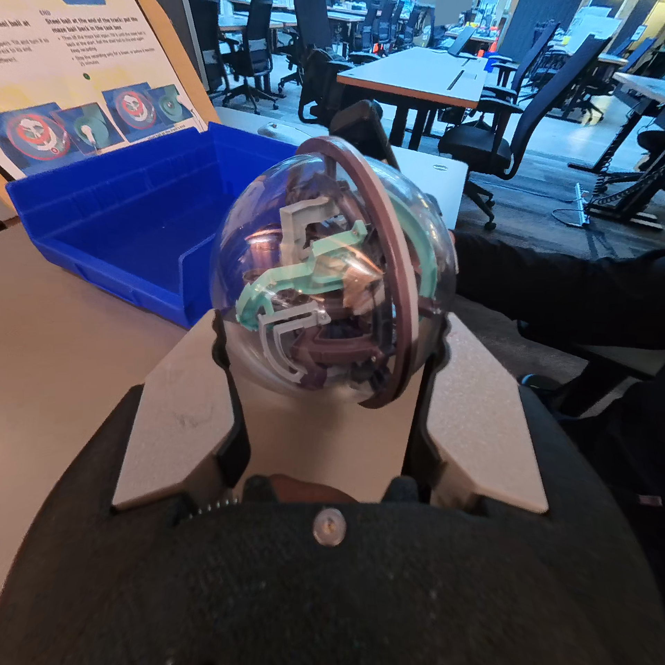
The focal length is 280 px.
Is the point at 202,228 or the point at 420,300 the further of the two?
the point at 202,228

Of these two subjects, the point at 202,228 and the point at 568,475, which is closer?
the point at 568,475

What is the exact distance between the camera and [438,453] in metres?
0.066

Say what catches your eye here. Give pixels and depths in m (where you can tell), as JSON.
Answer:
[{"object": "maze ball", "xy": [333, 273], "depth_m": 0.112}, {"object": "tabletop", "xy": [72, 324], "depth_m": 0.293}, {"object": "instruction sheet", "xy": [79, 72], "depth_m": 0.333}, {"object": "seam ring", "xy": [388, 251]}, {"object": "open blue bin", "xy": [136, 223], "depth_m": 0.379}]

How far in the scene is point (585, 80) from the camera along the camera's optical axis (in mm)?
4646

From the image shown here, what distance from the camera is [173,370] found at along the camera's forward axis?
90 mm

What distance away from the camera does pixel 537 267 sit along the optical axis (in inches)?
15.15

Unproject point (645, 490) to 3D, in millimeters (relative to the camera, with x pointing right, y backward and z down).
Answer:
(279, -248, 141)

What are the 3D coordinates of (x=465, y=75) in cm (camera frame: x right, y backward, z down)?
(90.2, -188.9, -174.1)

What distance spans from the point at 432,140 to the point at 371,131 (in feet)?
12.705

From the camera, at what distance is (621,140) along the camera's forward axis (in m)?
2.679

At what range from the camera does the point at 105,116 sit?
0.356 meters

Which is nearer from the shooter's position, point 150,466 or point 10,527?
point 150,466

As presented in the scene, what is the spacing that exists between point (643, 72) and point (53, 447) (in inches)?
316.68

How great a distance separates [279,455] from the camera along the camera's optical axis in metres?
0.229

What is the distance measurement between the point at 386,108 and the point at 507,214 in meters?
2.285

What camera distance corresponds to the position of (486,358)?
0.312 feet

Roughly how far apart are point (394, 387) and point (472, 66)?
3204mm
